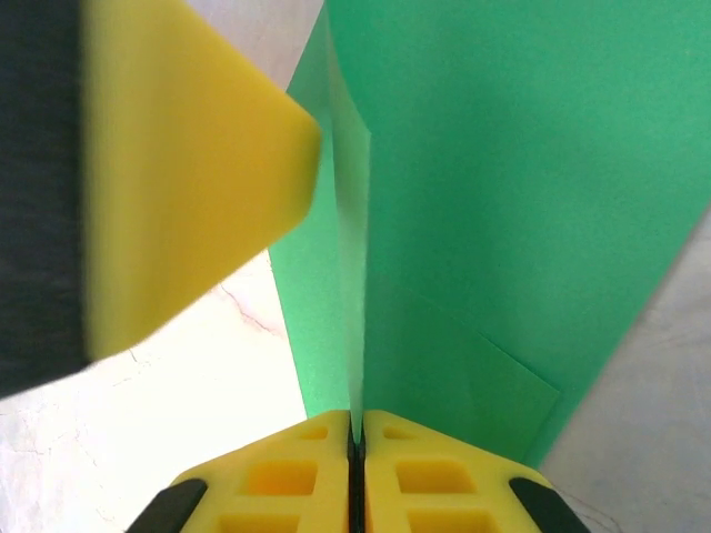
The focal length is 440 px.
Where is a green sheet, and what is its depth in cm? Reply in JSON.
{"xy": [539, 188], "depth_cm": 8.2}
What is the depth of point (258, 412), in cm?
12.4
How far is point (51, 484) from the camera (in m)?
0.197
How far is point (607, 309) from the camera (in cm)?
7.6
